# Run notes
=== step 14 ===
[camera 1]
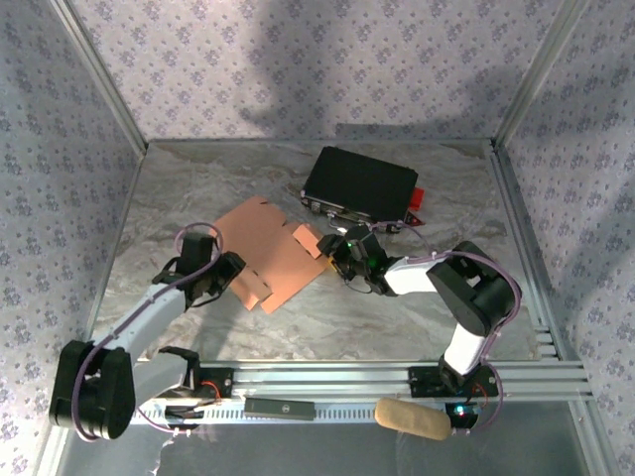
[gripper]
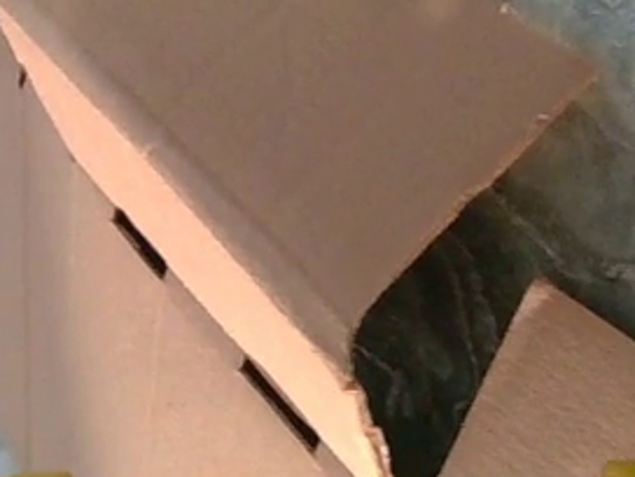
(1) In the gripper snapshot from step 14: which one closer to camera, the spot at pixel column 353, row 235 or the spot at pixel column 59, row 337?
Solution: spot at pixel column 353, row 235
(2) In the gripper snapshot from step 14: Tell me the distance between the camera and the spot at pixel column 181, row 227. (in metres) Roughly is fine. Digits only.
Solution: 0.13
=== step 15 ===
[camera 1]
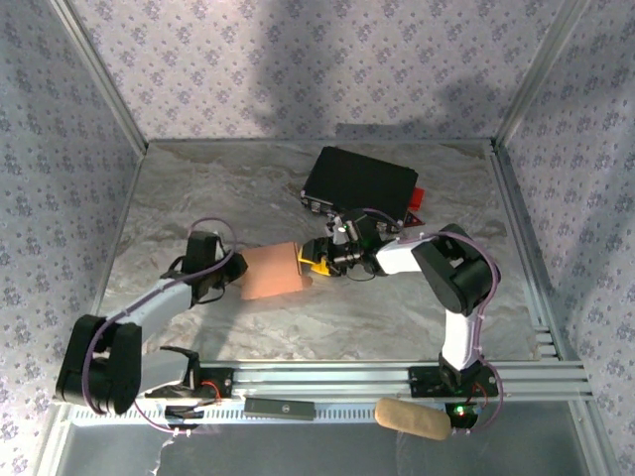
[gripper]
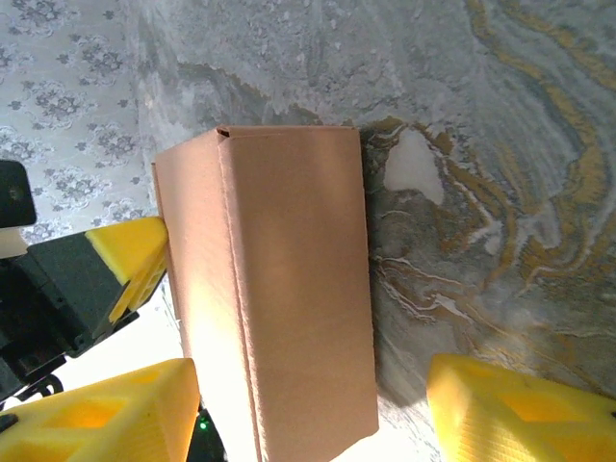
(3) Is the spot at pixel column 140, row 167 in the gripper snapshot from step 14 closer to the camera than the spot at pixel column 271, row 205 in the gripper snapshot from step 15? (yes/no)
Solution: no
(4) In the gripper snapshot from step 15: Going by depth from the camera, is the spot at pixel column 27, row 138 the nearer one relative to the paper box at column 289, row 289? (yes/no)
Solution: no
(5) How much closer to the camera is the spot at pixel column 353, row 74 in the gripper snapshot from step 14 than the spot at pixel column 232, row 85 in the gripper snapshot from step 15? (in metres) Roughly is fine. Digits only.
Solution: 0.09
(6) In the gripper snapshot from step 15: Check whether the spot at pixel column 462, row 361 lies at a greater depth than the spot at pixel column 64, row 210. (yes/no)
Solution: no
